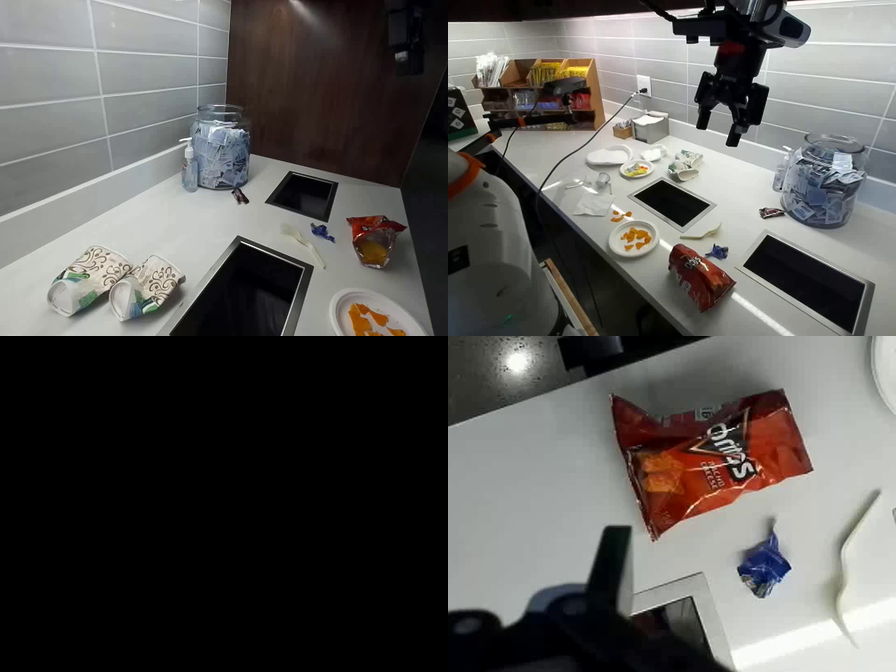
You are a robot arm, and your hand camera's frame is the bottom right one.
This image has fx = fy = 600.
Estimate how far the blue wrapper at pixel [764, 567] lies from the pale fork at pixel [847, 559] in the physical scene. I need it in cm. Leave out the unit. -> 7.9
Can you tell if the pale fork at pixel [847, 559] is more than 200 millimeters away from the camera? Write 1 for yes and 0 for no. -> 1
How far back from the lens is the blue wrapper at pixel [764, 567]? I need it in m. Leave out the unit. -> 0.548
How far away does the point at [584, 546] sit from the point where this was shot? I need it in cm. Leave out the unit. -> 55.8
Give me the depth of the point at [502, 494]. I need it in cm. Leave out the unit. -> 55.5
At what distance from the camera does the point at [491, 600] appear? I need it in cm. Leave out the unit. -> 56.4
